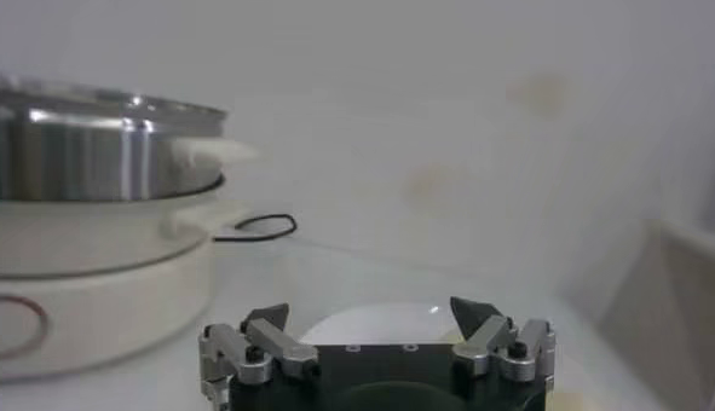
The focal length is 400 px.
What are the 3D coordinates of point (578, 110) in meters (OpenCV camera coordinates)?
(0.333, -0.142, 0.602)

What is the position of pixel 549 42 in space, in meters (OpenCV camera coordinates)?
(0.285, -0.240, 0.595)

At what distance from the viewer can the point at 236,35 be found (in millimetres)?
686

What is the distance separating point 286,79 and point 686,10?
0.59 metres

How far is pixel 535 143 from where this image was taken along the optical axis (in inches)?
24.37

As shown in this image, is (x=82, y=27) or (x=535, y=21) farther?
(x=82, y=27)

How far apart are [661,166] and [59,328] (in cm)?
75.0

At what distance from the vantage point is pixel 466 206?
0.65 meters

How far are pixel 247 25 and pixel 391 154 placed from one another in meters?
0.33

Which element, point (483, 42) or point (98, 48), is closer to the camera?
point (483, 42)

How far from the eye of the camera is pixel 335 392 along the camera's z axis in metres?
0.14

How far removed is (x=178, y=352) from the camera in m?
0.34

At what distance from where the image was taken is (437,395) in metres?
0.13

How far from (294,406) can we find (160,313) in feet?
0.77

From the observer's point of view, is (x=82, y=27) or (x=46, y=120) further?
(x=82, y=27)

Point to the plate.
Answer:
[376, 319]

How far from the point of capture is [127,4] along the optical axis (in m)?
0.71

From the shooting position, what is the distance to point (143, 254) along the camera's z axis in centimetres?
29.9
